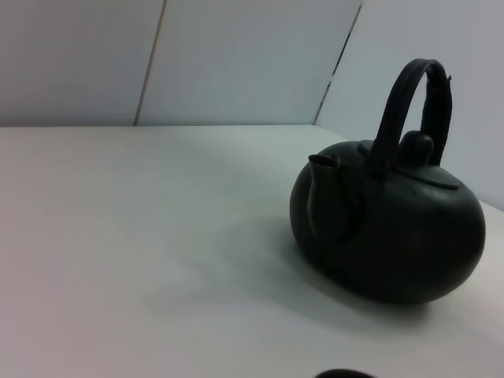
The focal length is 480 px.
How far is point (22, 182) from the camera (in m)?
0.322
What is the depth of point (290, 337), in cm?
26.0
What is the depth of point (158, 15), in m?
0.460
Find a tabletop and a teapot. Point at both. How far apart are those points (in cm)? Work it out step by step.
Tabletop: at (118, 261), depth ≈ 27.4 cm
Teapot: at (390, 227), depth ≈ 28.9 cm
Gap in the image plane ≈ 16.0 cm
Depth gap = 28.9 - 27.4 = 1.5 cm
Distance = √(gap in the image plane² + depth gap²) = √(16.0² + 1.5²) = 16.1 cm
